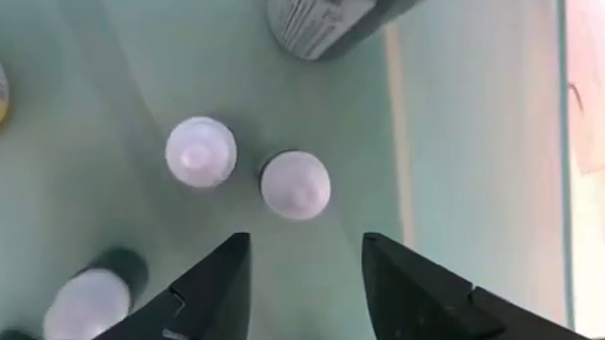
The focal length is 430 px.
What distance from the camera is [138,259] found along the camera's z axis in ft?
0.450

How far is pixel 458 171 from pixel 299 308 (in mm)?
72

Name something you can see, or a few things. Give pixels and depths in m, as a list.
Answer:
- white-capped bottle (294, 184): 0.103 m

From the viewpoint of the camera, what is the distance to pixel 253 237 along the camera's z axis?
0.143m

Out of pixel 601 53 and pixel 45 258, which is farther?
pixel 601 53

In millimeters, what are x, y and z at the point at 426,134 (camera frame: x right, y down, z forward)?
(42, -12, 150)

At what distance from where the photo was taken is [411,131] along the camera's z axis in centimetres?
14.9

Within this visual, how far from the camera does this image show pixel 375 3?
0.257 ft

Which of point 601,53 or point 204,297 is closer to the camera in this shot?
point 204,297

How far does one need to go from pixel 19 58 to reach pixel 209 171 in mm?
81

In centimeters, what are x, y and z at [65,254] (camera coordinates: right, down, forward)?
(-7.7, 2.8, 13.5)

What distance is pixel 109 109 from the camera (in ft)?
0.440

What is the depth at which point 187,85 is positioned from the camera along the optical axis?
13.7 cm

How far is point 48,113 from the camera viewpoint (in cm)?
13.1

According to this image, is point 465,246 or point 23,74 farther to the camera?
point 465,246

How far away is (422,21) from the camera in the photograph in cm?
14.8

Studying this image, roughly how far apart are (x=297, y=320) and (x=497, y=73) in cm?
10.9

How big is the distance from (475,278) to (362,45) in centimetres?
9.1
